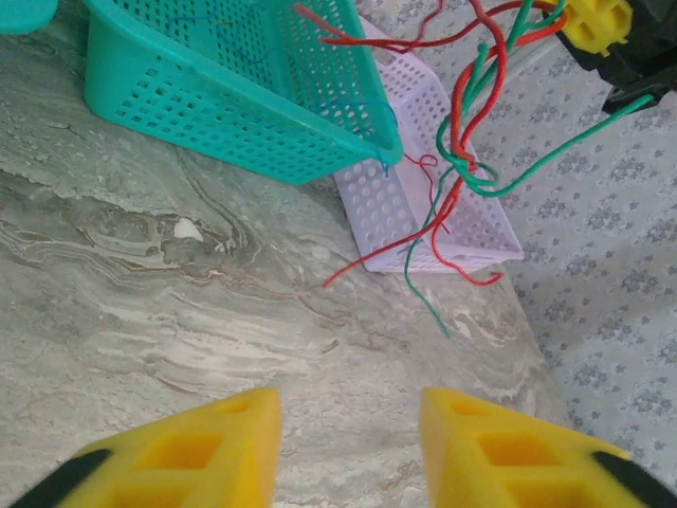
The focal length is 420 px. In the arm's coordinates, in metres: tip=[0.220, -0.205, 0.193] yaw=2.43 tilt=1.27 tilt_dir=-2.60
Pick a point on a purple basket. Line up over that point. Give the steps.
Purple basket: pixel (407, 206)
Spot straight below the gripper: (86, 505)
Offset right in the picture: about 0.163 m
Offset up in the picture: about 0.249 m
Picture right, in the arm's axes = (cos(yaw), sin(yaw)) = (cos(2.43), sin(2.43)) = (-0.757, 0.653)
Picture up, in the arm's axes = (-sin(yaw), cos(yaw)) = (-0.653, -0.757)
Move = offset right * picture right + offset up * picture up = 0.163 * (-0.757, 0.653) + 0.249 * (-0.653, -0.757) = (-0.286, -0.082) m
New position = tip + move = (0.220, -0.205) + (-0.286, -0.082) = (-0.066, -0.287) m
Length of the move = sqrt((-0.286)^2 + (-0.082)^2) = 0.298 m
Already lined up (within 0.02 m)? 0.298 >= 0.02, so no
